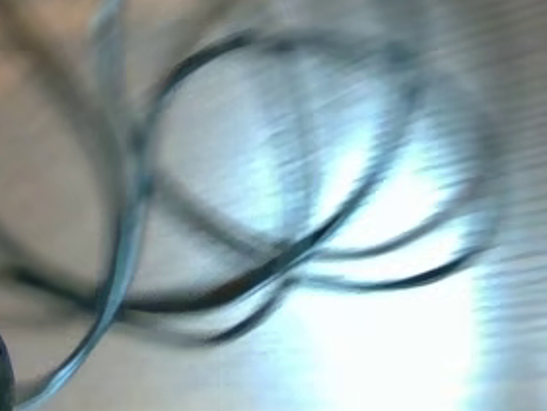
Input: Estimate, in the real 3D scene, the distance from the point at (x=174, y=306) to the point at (x=425, y=324). Measure in cm. Leave out the unit.
Output: 10.1
Input: Camera-to-point at (x=123, y=213) range? Measure in cm. Leave out the unit.
Output: 24.9
Input: Along the viewing direction, how far away is the point at (x=174, y=306)? Measure in cm. Leave out the unit.
Output: 26.6
Input: So how far away from us is the point at (x=450, y=339) in this picture? Measure in cm. Leave out the unit.
Output: 24.1
Input: the depth at the point at (x=63, y=186)? Measure in cm. Leave out the unit.
Output: 25.0
